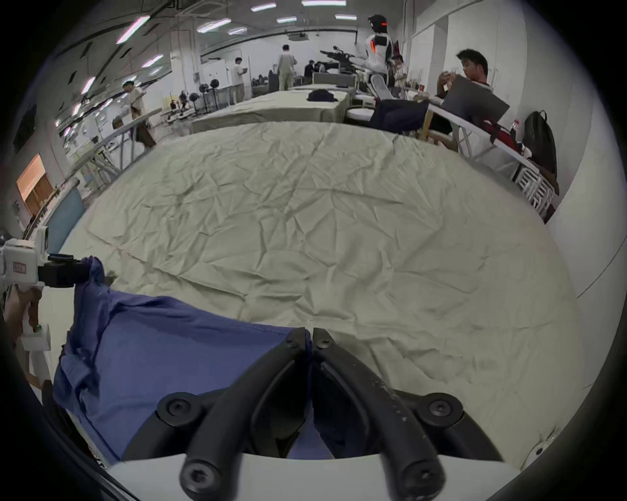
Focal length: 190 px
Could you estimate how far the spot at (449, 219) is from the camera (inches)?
That's 11.7 in.
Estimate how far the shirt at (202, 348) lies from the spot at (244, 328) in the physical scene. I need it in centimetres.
5.6 cm or so.
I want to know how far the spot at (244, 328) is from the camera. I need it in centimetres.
It's 16.8 cm away.
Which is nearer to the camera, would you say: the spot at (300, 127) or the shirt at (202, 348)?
That's the shirt at (202, 348).
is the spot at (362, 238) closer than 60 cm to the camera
Yes.
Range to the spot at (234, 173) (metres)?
I'd estimate 0.387 m.
